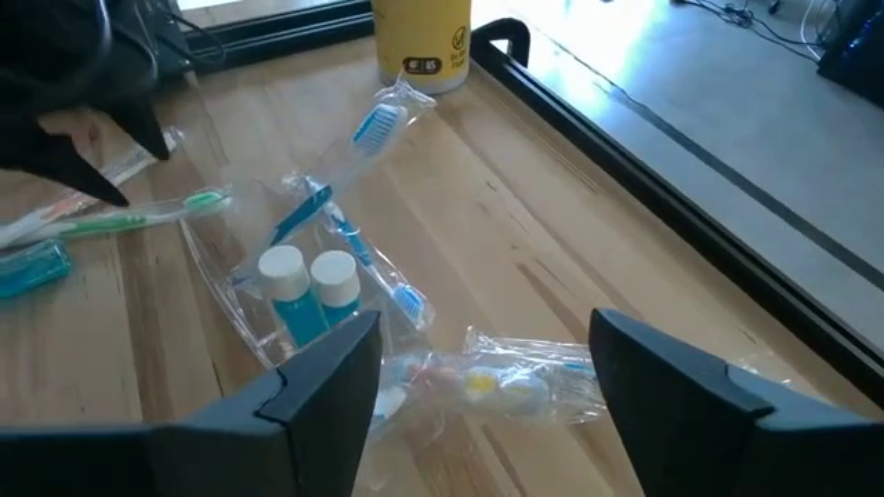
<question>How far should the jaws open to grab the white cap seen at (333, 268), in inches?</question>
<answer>0.8 in.</answer>
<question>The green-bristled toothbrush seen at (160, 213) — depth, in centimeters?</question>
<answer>37.4 cm.</answer>
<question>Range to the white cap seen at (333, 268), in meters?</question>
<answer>0.226 m.</answer>
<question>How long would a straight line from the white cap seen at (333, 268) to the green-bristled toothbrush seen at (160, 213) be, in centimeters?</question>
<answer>24.1 cm.</answer>
